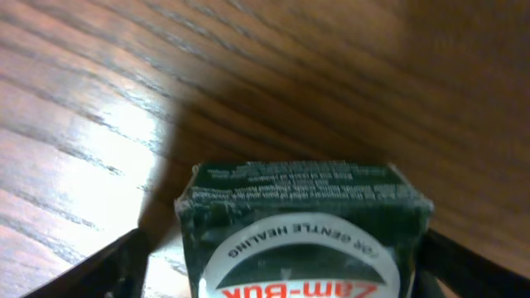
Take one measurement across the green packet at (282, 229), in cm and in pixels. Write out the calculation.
Physical size: about 6.1 cm
Edges: (182, 229), (426, 229)
Apparent size = 426 - 182 = 244 px
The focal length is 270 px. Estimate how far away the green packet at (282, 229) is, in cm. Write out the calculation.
Depth = focal length * physical size / apparent size = 270 * 6.1 / 244 = 6.8 cm
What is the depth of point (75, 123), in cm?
8.1
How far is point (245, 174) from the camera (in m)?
0.08
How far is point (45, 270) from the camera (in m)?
0.10
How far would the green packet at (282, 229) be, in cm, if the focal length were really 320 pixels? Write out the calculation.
Depth = focal length * physical size / apparent size = 320 * 6.1 / 244 = 8.0 cm
